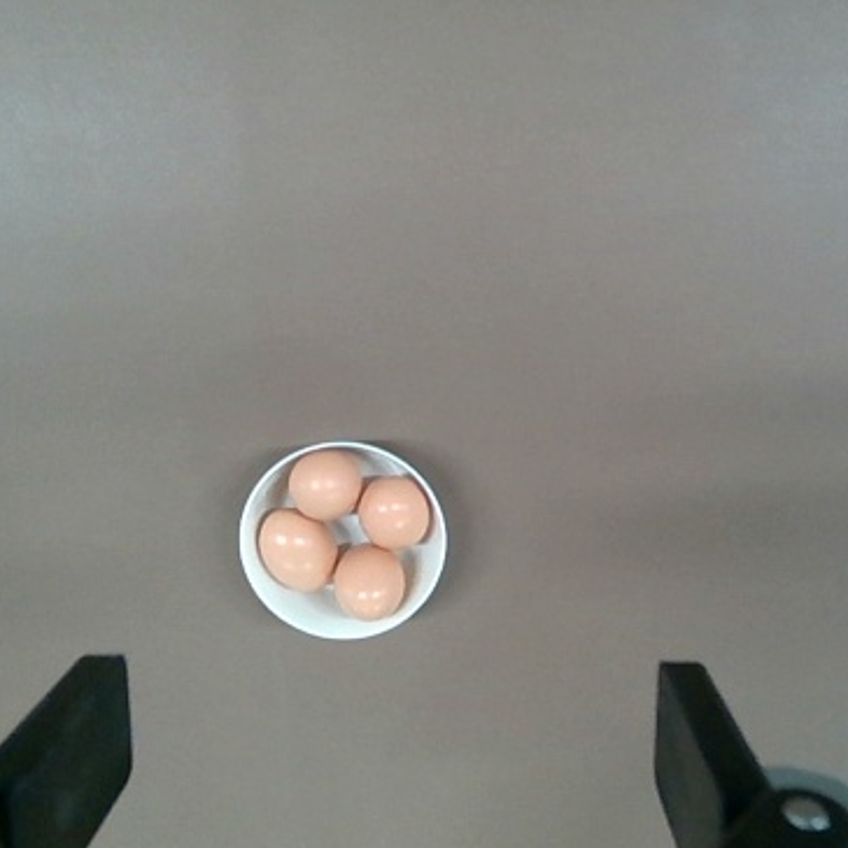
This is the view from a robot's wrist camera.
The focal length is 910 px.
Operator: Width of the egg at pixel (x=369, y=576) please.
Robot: About 1.6 inches across.
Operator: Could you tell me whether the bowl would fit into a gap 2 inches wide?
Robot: no
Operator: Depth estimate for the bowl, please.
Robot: 21.0 inches, roughly.
